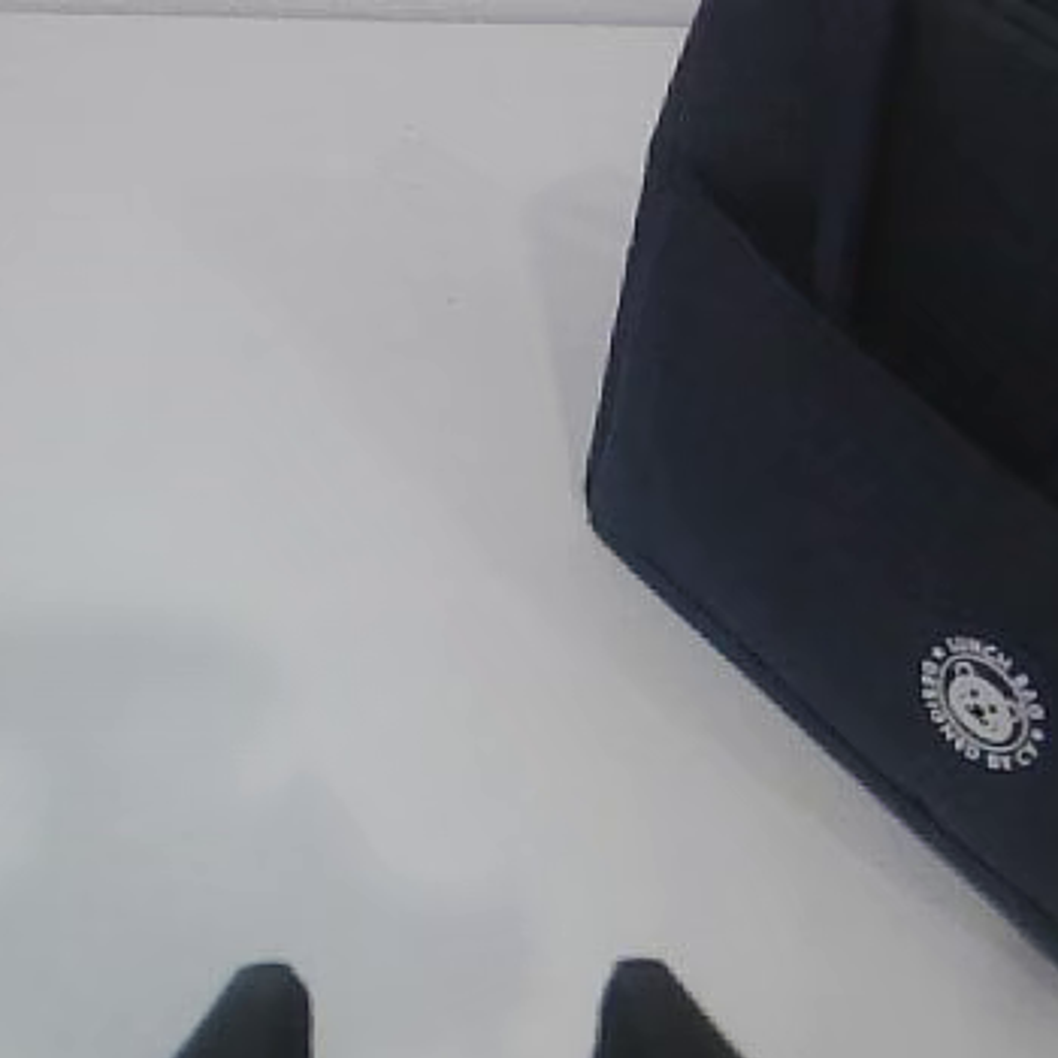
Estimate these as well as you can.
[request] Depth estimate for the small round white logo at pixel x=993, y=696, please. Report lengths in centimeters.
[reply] 24.4 centimeters.
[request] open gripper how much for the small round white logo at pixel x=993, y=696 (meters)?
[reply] 0.024 meters or so.
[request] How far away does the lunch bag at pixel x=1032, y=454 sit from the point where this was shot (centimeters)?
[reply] 22.4 centimeters, roughly.
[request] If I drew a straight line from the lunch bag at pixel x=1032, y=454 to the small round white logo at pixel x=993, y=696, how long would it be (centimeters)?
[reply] They're about 4.1 centimeters apart.
